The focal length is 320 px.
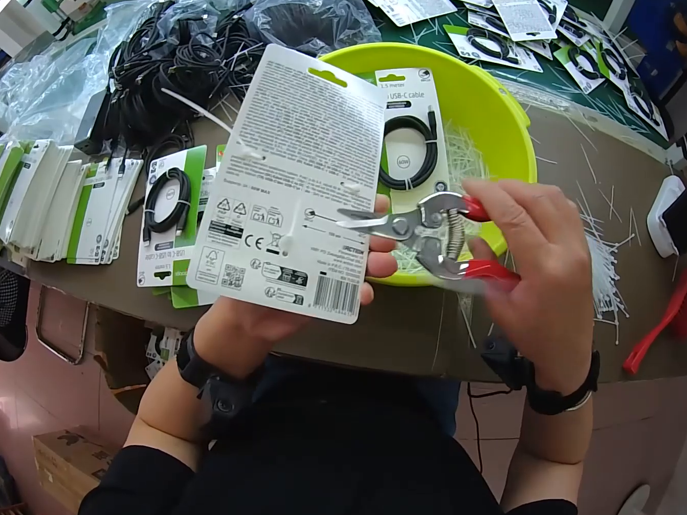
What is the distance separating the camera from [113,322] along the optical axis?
0.625 meters

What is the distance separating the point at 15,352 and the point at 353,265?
1.424 meters

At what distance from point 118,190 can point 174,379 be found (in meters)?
0.350

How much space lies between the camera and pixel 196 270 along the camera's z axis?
0.153 meters

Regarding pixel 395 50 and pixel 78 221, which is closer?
pixel 395 50

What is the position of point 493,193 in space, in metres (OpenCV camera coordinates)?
(0.088, -0.037, 0.166)

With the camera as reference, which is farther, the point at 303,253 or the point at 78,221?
the point at 78,221

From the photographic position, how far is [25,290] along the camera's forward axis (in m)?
0.741

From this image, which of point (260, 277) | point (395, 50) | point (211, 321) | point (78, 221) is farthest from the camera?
point (78, 221)

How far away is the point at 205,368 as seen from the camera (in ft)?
0.708

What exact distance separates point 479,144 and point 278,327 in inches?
12.51

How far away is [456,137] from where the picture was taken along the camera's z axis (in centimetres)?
36.0

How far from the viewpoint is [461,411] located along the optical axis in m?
0.498

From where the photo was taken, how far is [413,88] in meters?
0.321

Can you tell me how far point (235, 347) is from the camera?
0.696 ft

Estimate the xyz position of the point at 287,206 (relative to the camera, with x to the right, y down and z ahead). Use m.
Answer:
(-0.032, -0.030, 0.180)

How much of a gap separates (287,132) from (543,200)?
6.40 inches

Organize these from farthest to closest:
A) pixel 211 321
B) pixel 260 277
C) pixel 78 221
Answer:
pixel 78 221, pixel 211 321, pixel 260 277

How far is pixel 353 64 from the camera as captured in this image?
31.8cm

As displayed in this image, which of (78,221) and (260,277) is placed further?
(78,221)

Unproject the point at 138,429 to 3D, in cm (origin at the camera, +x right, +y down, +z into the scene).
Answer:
(-20.1, 17.6, 23.2)

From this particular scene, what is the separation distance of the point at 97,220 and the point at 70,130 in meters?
0.199

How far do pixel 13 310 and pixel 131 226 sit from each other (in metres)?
1.024
